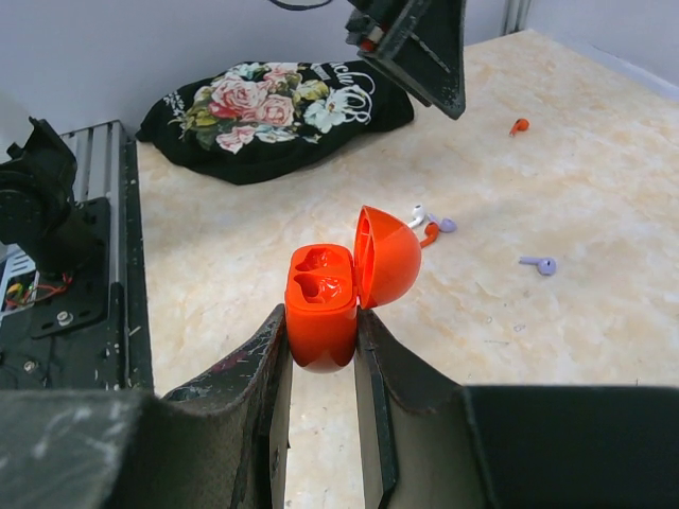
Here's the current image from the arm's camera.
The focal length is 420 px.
Of the spot at pixel [421, 469] and the open red charging case seen at [323, 302], the more distant from the viewpoint is the open red charging case seen at [323, 302].
Measured from the camera, the farther of the spot at pixel [360, 35] and the spot at pixel [524, 167] is the spot at pixel [524, 167].
Looking through the camera, the spot at pixel [282, 150] is about 51 cm away.
Relative to the camera, the spot at pixel [203, 55] is deeper than the spot at pixel [211, 309] by 24 cm.
